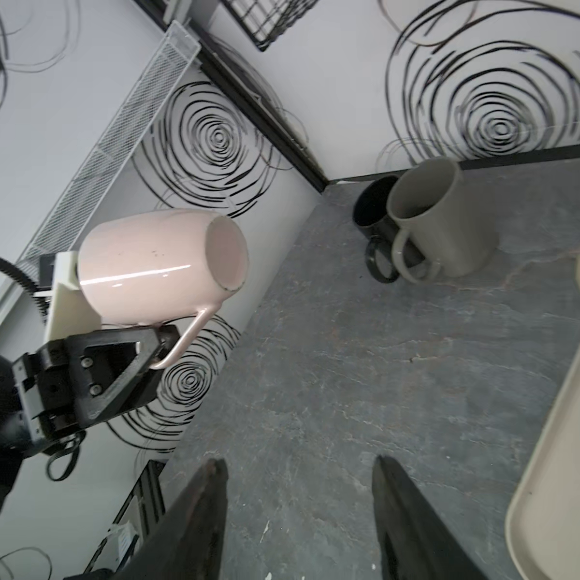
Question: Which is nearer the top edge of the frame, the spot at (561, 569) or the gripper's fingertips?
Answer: The gripper's fingertips.

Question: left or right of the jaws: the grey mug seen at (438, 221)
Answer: right

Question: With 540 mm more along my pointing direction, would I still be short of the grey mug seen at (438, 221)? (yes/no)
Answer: No.

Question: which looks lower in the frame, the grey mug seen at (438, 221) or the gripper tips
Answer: The gripper tips.

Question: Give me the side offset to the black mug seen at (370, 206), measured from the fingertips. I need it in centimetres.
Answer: right 10.8

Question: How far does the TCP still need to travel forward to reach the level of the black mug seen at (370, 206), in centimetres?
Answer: 40.0

